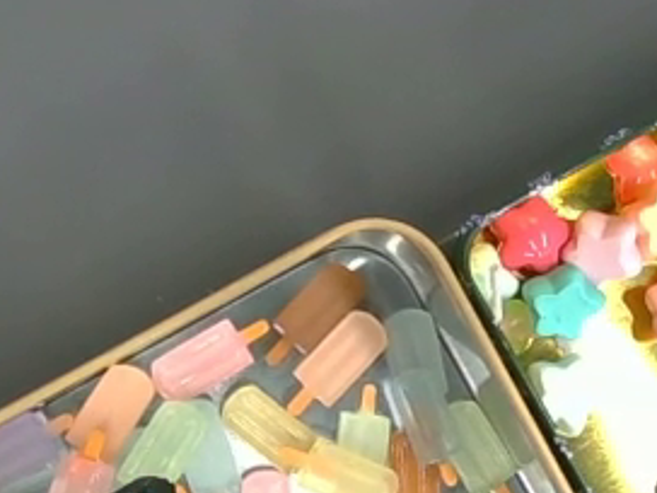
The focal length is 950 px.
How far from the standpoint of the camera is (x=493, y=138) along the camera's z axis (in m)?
0.288

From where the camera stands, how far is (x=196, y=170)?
279 mm

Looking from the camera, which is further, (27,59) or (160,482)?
(27,59)

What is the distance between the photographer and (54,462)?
10.29 inches

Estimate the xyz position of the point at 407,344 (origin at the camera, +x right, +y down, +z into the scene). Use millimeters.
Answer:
(23, 29, 275)

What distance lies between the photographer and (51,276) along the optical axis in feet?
0.890

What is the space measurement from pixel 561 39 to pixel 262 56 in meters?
0.091

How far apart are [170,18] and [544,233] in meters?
0.123

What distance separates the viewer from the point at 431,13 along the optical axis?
0.955 ft

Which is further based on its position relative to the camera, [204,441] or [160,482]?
[204,441]

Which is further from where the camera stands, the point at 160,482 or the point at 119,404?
the point at 119,404

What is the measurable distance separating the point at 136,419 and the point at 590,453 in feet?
0.437

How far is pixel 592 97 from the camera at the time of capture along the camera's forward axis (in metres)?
0.293

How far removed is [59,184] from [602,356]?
16.5 centimetres

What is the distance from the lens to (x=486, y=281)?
10.61 inches

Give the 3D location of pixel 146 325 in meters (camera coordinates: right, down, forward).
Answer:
(-0.051, 0.023, 0.272)

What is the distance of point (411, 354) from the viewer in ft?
0.902

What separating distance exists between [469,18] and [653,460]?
145 millimetres

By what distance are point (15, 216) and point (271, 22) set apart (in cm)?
9.1

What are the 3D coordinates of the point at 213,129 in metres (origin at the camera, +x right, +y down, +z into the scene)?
(-0.032, -0.033, 0.281)

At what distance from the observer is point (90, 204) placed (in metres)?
0.275
